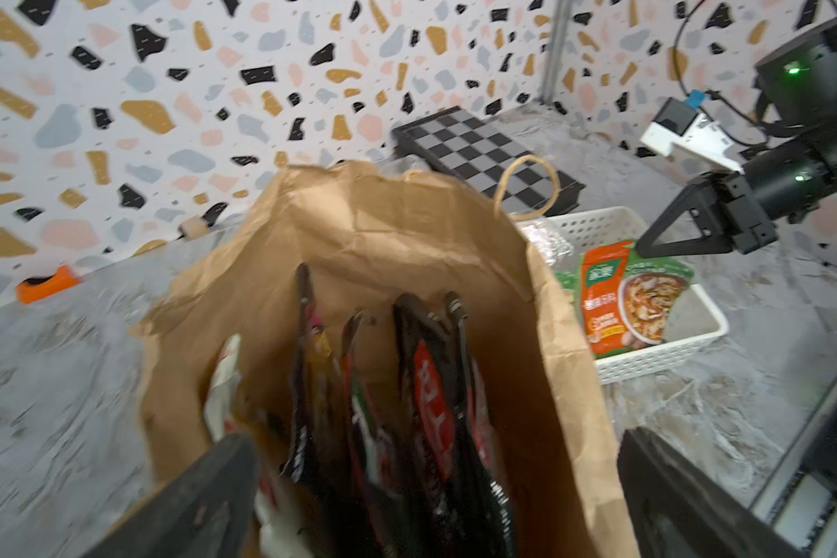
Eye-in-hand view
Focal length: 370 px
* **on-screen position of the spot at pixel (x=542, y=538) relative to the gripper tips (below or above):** below
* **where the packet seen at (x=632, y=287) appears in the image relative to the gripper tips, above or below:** above
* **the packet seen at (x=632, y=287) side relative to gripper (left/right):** right
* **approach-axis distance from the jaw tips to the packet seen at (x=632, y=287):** 0.280 meters
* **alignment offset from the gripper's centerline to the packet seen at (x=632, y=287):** right 0.212 meters, down 0.143 meters
